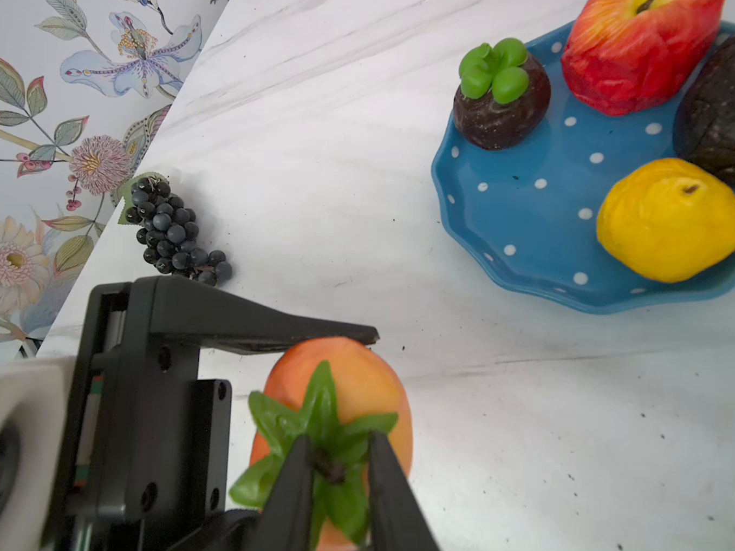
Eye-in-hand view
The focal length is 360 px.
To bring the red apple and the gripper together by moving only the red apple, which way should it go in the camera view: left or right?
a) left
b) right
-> a
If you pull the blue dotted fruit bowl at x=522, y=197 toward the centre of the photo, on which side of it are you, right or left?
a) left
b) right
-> a
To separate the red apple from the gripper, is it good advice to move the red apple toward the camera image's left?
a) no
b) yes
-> a
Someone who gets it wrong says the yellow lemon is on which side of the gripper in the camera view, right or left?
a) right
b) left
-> b
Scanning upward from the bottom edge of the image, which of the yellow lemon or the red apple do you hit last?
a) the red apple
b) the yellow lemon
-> a
